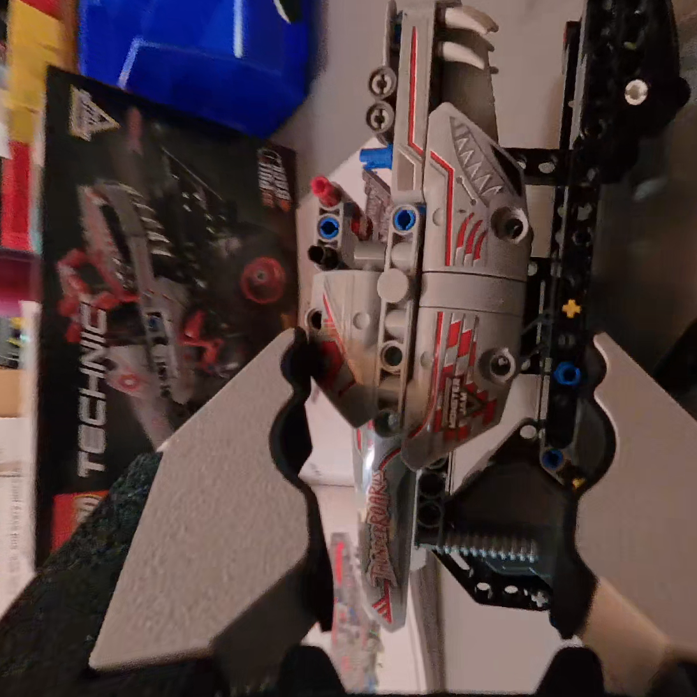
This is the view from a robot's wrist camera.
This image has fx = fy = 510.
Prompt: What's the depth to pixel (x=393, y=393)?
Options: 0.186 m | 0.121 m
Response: 0.121 m

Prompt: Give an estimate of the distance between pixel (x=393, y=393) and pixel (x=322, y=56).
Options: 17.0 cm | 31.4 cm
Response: 31.4 cm

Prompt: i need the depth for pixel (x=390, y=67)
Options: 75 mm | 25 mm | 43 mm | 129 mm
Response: 129 mm

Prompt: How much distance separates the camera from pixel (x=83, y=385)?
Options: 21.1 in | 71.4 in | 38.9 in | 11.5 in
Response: 11.5 in

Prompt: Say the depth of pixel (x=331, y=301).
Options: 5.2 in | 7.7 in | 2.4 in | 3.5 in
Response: 5.2 in

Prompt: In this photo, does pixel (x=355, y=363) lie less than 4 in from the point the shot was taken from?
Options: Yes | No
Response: No

